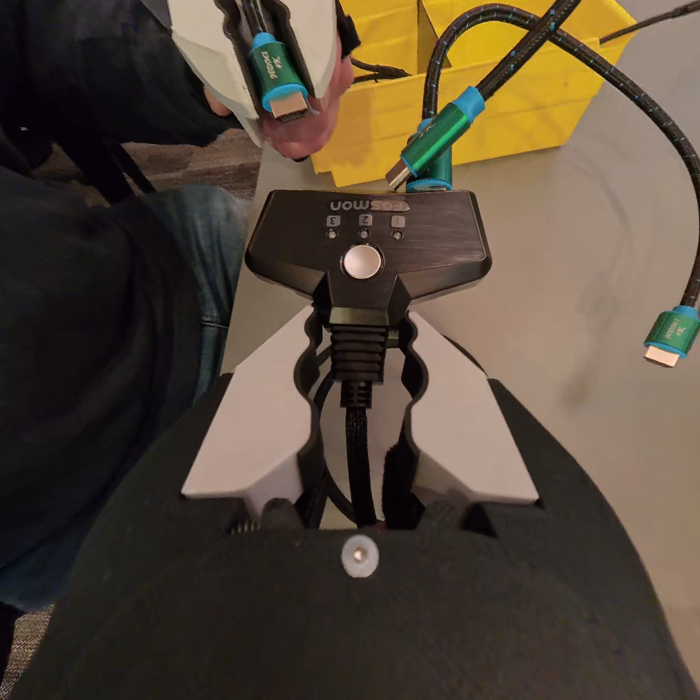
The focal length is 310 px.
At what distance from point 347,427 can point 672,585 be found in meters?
0.230

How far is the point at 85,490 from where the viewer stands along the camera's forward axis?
0.248 meters

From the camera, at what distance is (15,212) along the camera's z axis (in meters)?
0.219

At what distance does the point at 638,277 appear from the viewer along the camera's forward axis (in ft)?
0.871

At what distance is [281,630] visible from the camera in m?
0.043

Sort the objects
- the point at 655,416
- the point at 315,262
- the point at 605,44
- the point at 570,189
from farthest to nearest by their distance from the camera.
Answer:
1. the point at 570,189
2. the point at 605,44
3. the point at 655,416
4. the point at 315,262

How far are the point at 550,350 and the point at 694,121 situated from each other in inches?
13.65

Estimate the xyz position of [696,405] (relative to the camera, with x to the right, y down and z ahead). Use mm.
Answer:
(251, 39, 219)

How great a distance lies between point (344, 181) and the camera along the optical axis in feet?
1.172

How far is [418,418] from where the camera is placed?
0.079 meters

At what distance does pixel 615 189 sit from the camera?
0.308m

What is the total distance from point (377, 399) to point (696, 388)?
0.235 metres

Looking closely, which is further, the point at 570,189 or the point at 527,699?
the point at 570,189

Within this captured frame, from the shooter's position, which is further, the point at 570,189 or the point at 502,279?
the point at 570,189

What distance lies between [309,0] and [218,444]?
17.6 cm

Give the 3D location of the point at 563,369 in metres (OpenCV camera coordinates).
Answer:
(0.170, 0.015, 0.244)

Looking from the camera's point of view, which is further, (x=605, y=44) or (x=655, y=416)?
(x=605, y=44)

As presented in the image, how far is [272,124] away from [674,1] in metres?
0.688

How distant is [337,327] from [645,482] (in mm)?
241

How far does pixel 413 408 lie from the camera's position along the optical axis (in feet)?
0.269

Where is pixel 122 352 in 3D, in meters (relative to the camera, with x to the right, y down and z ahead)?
(-0.189, 0.001, 0.266)

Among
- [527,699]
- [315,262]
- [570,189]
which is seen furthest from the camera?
[570,189]

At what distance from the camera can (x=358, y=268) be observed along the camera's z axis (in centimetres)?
11.9
